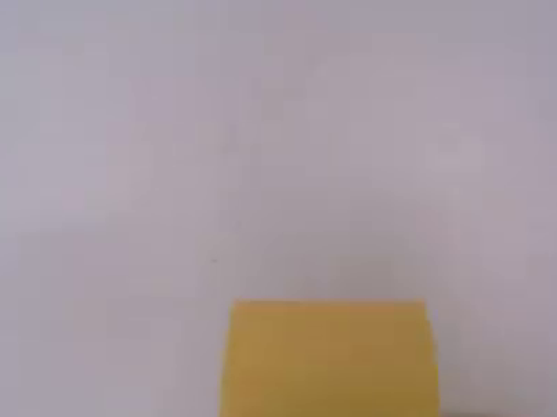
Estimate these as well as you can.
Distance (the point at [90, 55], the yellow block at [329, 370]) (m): 0.174
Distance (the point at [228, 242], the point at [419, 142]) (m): 0.077
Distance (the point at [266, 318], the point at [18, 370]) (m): 0.166
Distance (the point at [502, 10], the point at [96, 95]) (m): 0.150
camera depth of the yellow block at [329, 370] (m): 0.083
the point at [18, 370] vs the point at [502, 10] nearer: point at [502, 10]
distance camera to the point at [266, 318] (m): 0.093
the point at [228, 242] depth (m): 0.201
